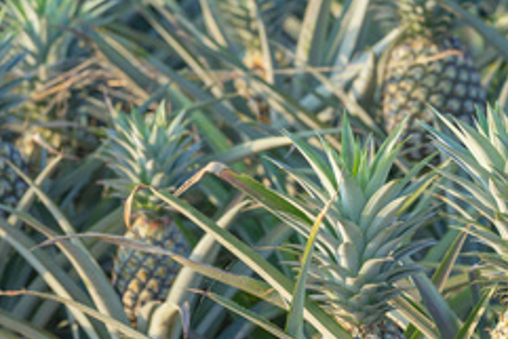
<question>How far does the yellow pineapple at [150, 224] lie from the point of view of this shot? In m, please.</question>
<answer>1.72 m.</answer>
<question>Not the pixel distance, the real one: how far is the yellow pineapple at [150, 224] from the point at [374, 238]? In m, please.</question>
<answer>0.45 m.</answer>
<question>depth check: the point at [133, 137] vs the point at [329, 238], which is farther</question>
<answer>The point at [133, 137].</answer>
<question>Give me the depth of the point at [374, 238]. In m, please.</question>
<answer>1.36 m.</answer>
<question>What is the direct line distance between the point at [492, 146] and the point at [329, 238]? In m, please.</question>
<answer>0.18 m.</answer>
